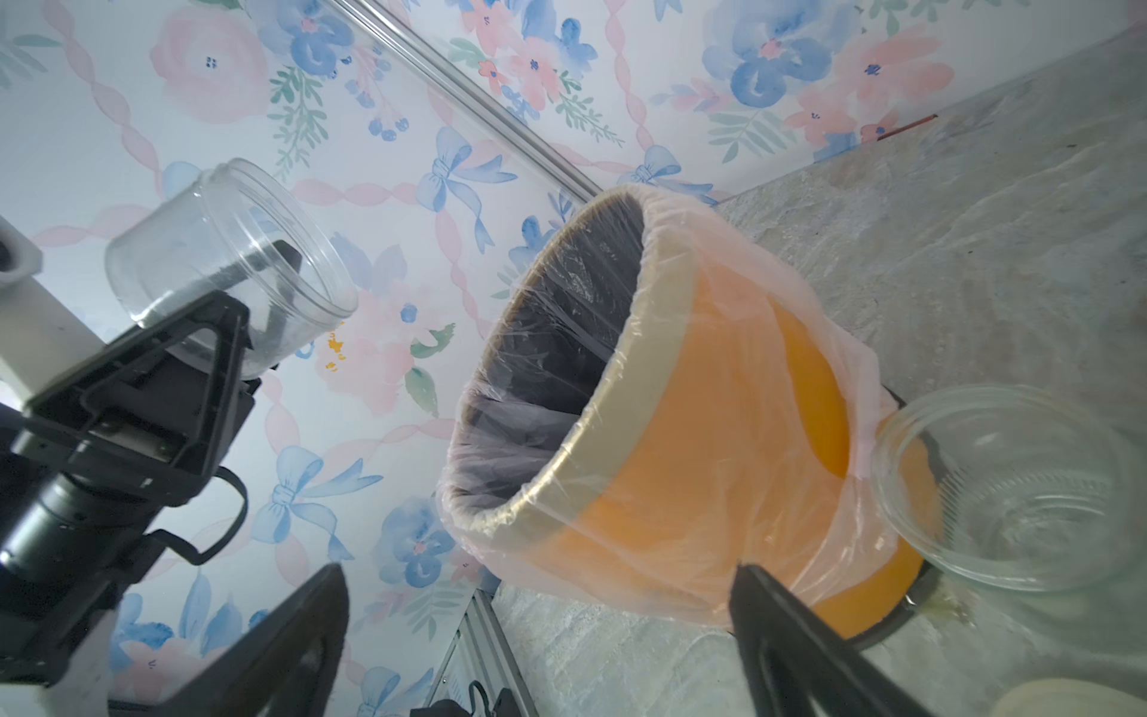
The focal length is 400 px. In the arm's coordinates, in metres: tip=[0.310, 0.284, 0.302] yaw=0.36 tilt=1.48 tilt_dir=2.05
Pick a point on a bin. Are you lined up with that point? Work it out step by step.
Bin: at (714, 435)
Spot straight below the gripper: below the image
Error right in the image ≈ 0.017 m
Error up in the image ≈ 0.080 m
Image right, in the arm's axes = (cos(yaw), sin(yaw)) = (cos(0.36), sin(0.36)) = (0.936, 0.352)
Image up, in the arm's axes = (-sin(yaw), cos(yaw)) = (-0.352, 0.936)
Move = error right × image right + error up × image up = 0.017 × (0.936, 0.352) + 0.080 × (-0.352, 0.936) = (-0.012, 0.081) m
Target = tip + move = (0.310, 0.284) + (-0.012, 0.081) = (0.298, 0.365) m
Distance to move = √((-0.012)² + 0.081²) = 0.082 m
Lined up (within 0.02 m)? 0.082 ≥ 0.02, so no
